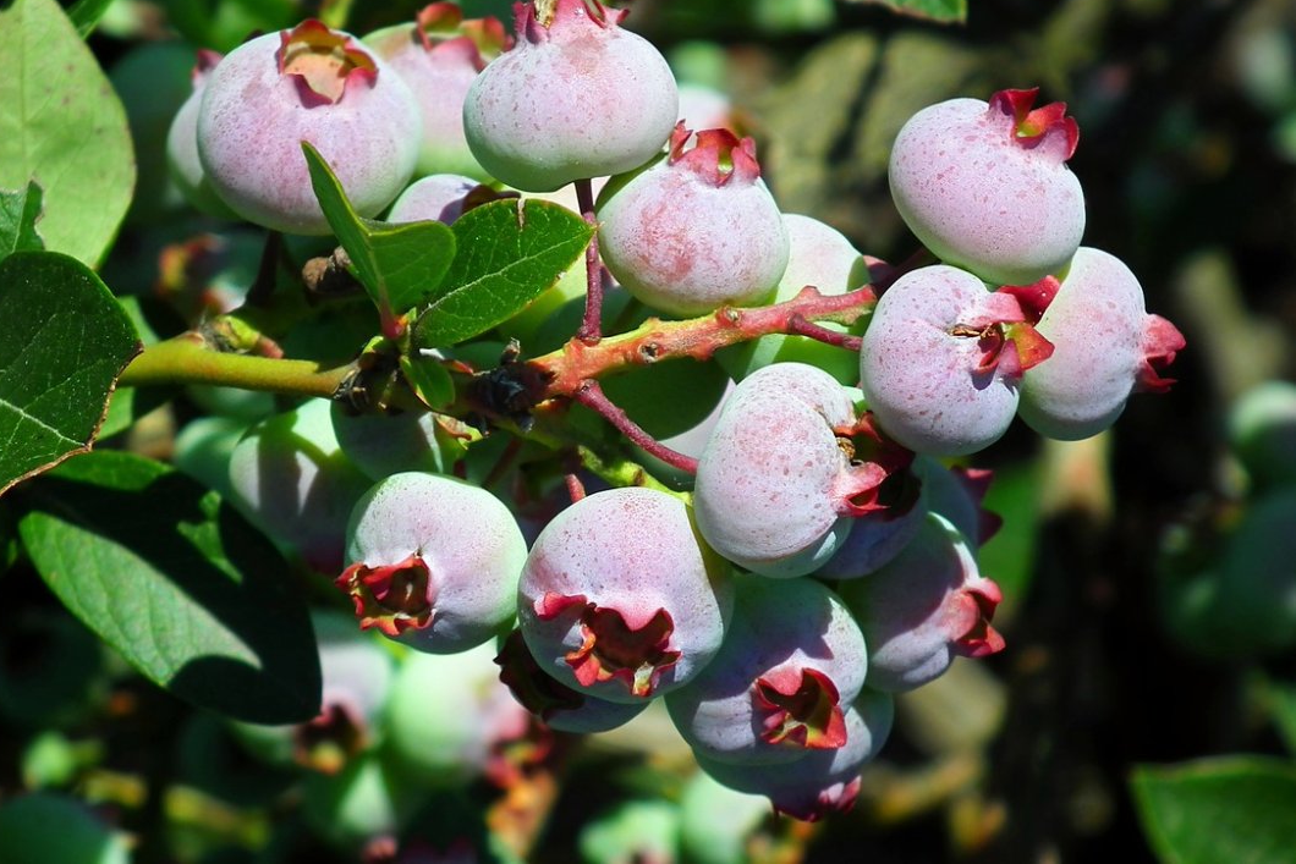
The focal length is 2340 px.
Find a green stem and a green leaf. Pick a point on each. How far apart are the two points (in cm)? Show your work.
Green stem: at (228, 370), depth ≈ 13.6 cm
Green leaf: at (177, 585), depth ≈ 15.2 cm
Difference in the image plane ≈ 1.5 cm
Depth difference = 15.2 - 13.6 = 1.6 cm
Distance = √(difference in the image plane² + depth difference²) = √(1.5² + 1.6²) = 2.2 cm
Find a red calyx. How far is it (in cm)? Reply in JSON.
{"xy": [615, 644], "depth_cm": 12.5}
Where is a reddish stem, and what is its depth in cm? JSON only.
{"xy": [701, 337], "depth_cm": 13.0}
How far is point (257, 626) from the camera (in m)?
0.15
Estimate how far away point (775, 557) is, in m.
0.12
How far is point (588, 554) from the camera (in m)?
0.12
